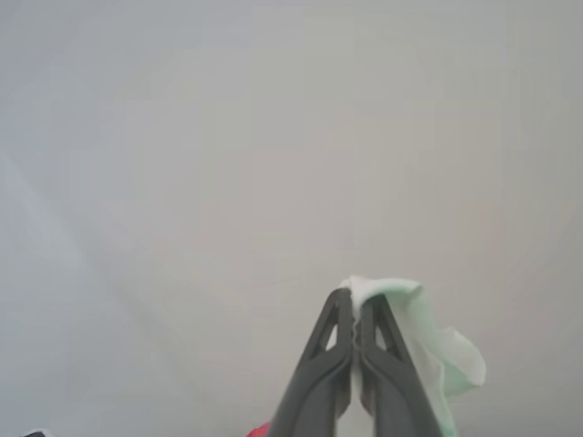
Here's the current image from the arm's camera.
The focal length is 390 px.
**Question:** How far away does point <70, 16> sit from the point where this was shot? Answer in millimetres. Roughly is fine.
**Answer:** 557 millimetres

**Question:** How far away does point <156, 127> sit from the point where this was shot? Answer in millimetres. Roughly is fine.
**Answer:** 563 millimetres

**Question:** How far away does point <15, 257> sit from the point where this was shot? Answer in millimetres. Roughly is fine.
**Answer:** 794 millimetres

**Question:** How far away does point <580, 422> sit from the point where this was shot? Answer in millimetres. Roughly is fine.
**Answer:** 414 millimetres

